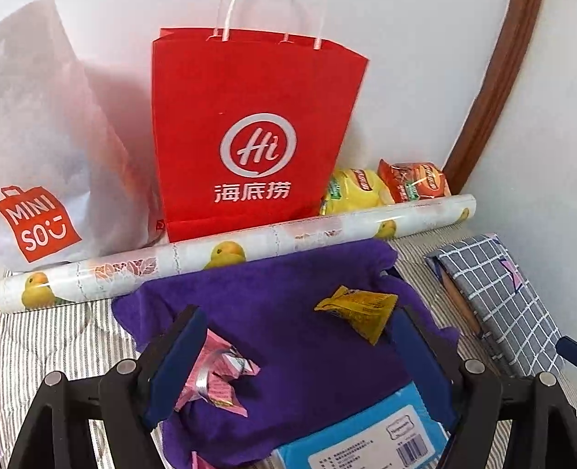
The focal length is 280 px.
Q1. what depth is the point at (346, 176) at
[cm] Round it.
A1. roughly 48 cm

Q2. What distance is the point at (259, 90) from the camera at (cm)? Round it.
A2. roughly 25 cm

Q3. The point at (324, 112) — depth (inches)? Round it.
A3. roughly 12 in

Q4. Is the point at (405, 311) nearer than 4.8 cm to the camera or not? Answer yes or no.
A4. no

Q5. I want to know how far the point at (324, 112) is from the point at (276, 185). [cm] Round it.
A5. roughly 11 cm

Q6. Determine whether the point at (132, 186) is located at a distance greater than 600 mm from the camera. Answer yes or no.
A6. no

